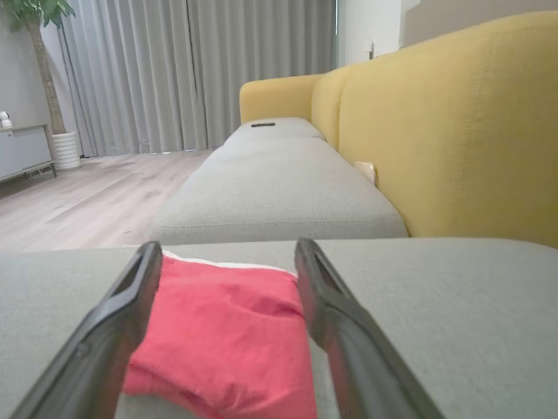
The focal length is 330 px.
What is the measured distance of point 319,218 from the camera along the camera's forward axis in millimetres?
694

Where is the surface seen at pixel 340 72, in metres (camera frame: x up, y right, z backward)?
(0.722, 0.316, -1.852)

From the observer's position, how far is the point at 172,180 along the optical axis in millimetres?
2531

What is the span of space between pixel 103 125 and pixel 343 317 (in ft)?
14.550

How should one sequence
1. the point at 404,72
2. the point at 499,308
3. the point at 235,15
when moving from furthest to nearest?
1. the point at 235,15
2. the point at 404,72
3. the point at 499,308

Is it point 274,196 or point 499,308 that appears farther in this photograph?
point 274,196

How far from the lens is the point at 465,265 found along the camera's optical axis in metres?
0.425

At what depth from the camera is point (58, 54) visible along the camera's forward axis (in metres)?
3.432

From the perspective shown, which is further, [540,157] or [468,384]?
[540,157]

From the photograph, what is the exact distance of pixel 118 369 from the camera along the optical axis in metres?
0.067

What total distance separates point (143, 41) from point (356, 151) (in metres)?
3.307

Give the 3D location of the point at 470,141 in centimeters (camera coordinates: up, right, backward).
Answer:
(11.0, 30.7, -59.2)

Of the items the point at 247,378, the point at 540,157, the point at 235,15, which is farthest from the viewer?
the point at 235,15

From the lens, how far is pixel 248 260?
1.405 ft

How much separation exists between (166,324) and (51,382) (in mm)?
185

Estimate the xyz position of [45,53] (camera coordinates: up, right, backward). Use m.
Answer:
(1.561, -2.291, -2.966)

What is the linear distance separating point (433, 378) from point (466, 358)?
1.55 inches

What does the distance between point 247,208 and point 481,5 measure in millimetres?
966

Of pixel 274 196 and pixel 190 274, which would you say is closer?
pixel 190 274

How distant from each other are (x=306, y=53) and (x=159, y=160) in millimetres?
1940

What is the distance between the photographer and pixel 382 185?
0.958 meters

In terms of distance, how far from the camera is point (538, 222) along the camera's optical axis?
0.618 meters

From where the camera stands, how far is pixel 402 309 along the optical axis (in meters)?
0.333
